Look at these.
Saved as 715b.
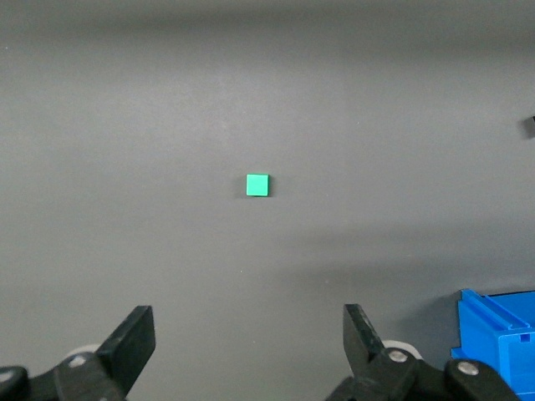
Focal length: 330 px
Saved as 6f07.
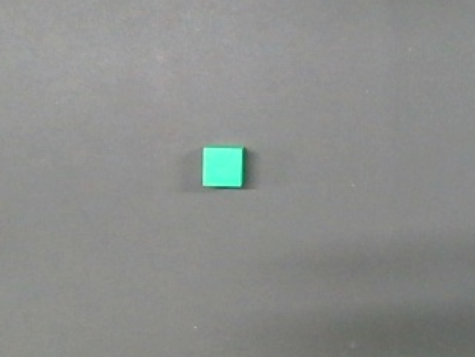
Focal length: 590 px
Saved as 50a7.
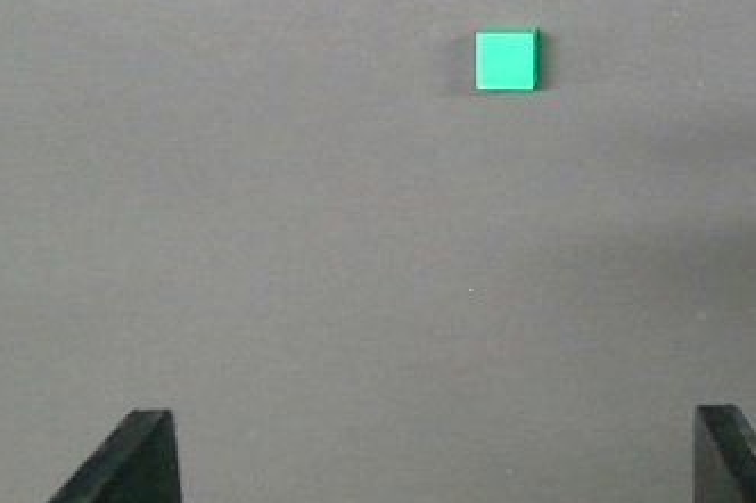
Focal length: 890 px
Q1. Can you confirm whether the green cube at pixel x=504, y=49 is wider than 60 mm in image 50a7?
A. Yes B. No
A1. B

